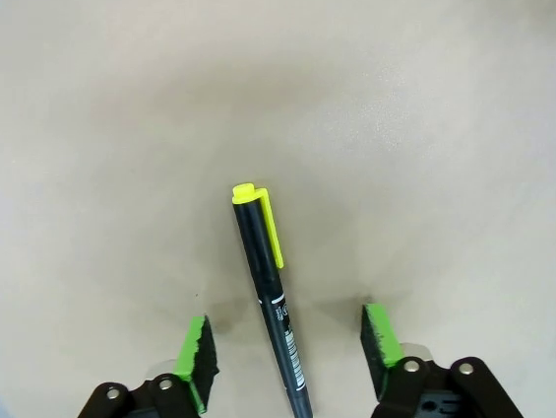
Between pixel [357, 89] and pixel [69, 287], how much farther out is the latter?
The depth gap between pixel [357, 89] and the farther pixel [69, 287] is 28 millimetres.
Between pixel [303, 23] and pixel [41, 327], how much farther out is the latter?
The depth gap between pixel [303, 23] and the farther pixel [41, 327] is 43 millimetres.
Between pixel [148, 76] and pixel [161, 331], how much farther out is the latter?
The depth gap between pixel [148, 76] and the farther pixel [161, 331] is 32 millimetres.
Depth of pixel [544, 91] from the viewer?
From the viewpoint of this photo, pixel [544, 91] is 124 millimetres away.
How far away does the thin black pen seen at [269, 274] sit from the point where this was shot?
The thin black pen seen at [269, 274] lies at roughly 140 millimetres from the camera.
